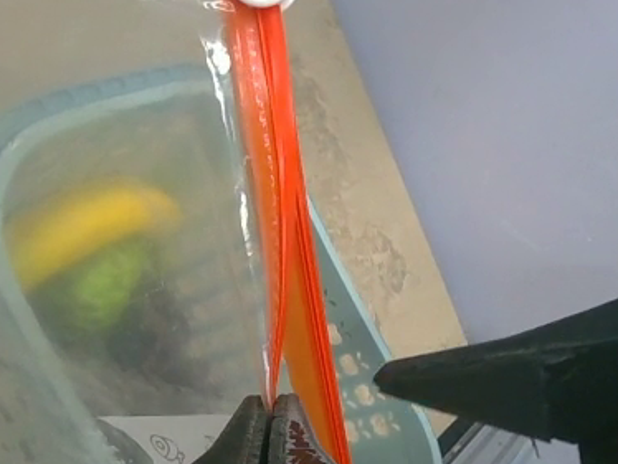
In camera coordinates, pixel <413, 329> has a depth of 28.7 inches.
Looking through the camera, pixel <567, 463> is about 31.9 inches away.
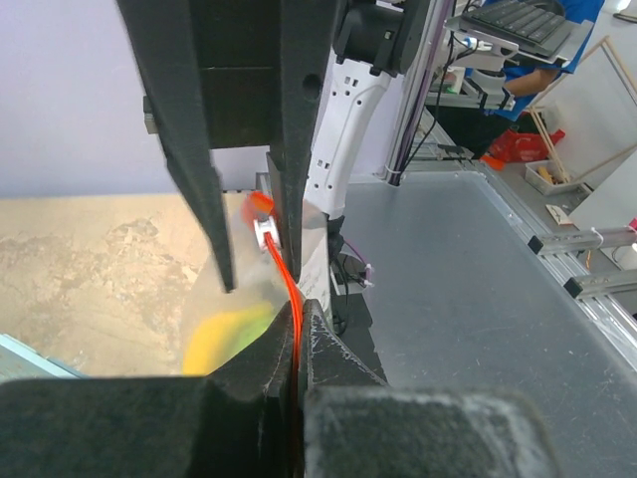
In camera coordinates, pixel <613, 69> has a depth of 89.3 inches.
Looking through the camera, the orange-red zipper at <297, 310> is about 5.1 inches away.
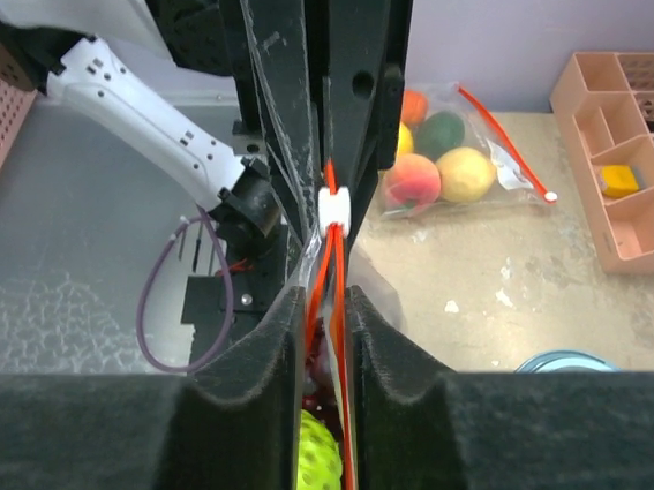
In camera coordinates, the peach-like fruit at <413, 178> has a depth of 22.9 inches.
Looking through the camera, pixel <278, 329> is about 4.0 inches away.
